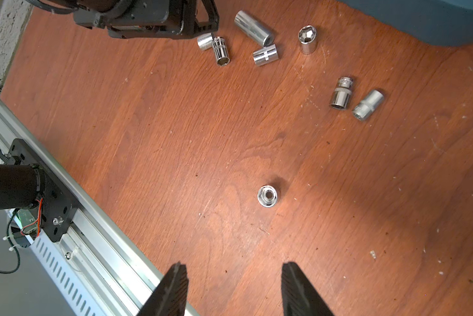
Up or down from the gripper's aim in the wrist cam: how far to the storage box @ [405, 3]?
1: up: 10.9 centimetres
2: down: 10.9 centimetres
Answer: 1
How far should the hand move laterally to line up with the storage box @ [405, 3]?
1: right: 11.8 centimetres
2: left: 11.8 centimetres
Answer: 1
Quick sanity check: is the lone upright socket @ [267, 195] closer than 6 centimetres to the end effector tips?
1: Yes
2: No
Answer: 2
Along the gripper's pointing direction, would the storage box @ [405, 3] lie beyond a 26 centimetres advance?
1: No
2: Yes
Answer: 1
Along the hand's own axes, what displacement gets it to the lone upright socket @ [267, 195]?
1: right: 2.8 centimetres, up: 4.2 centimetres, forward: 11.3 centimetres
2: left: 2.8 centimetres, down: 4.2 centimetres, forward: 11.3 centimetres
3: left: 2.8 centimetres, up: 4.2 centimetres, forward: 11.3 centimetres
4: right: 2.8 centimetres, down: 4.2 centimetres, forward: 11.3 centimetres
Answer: 4
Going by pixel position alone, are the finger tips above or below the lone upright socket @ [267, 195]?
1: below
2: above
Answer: 1
